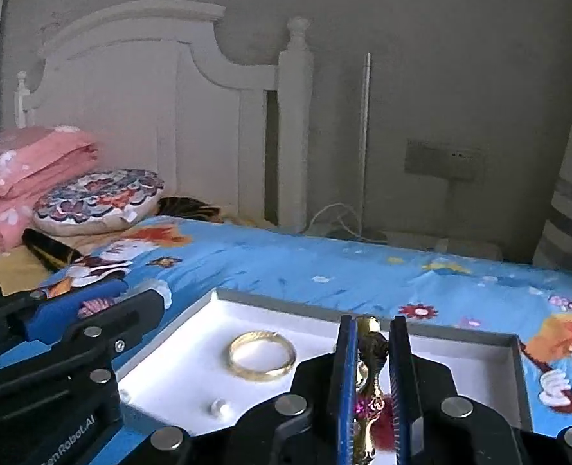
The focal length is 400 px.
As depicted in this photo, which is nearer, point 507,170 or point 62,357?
point 62,357

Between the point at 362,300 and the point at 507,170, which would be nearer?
the point at 362,300

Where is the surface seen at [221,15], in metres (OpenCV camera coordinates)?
(-0.220, -0.634, 1.044)

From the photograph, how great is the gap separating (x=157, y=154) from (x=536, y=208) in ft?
3.805

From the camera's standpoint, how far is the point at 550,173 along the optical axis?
0.825 meters

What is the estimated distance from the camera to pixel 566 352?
11.83 inches

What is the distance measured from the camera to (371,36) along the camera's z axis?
911 mm

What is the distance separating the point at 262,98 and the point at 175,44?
37.0 cm

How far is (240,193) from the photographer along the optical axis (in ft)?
3.854

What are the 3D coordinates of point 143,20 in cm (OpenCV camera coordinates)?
(-51.1, -68.6, 113.0)

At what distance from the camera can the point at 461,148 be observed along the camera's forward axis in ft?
2.985

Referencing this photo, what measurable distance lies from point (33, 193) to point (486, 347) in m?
1.292

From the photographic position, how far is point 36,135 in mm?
1179

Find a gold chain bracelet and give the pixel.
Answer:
[364,386]

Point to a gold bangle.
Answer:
(261,354)

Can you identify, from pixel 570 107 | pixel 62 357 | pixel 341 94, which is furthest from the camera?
pixel 341 94

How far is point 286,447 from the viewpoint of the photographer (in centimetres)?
7.0

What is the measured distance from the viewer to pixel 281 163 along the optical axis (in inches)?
42.09

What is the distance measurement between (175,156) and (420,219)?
777 mm
